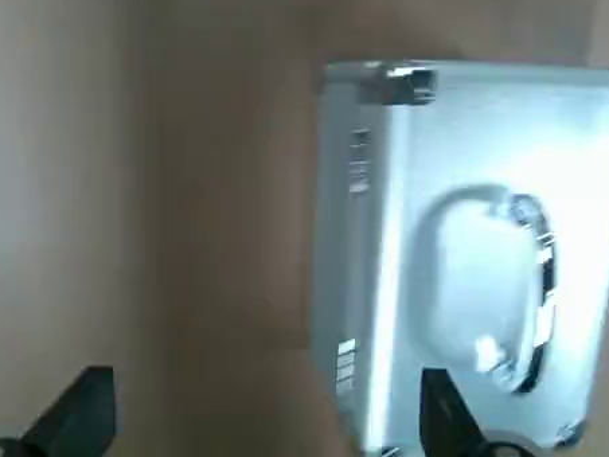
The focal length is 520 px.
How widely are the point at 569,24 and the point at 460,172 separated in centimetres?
26.0

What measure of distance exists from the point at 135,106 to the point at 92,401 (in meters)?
0.296

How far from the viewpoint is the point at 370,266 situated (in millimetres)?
297

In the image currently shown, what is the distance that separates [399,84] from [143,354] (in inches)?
12.29

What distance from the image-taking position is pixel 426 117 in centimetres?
26.5

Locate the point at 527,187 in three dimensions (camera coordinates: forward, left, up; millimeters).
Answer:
(286, -123, 23)

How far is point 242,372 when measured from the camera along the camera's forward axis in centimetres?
46.5

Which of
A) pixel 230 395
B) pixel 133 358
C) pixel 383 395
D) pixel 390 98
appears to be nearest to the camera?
pixel 390 98

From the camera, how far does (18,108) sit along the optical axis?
0.365 meters

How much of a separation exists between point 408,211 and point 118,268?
0.247m

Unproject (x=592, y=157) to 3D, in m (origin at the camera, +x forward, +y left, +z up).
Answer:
(0.290, -0.161, 0.040)

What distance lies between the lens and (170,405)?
0.458m

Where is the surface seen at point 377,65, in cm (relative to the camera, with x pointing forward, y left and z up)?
(28.5, -4.0, 9.0)

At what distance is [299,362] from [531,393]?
208mm

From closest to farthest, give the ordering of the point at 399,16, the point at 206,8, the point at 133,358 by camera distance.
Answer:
the point at 206,8, the point at 399,16, the point at 133,358

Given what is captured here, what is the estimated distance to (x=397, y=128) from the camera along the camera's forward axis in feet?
0.872

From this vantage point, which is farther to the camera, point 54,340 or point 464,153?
point 54,340

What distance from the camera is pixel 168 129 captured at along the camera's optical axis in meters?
0.392

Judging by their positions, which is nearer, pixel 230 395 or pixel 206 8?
pixel 206 8

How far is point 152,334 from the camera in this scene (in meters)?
0.436

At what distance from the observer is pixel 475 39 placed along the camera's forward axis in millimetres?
424

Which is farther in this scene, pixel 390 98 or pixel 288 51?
pixel 288 51

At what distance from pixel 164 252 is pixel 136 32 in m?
0.168
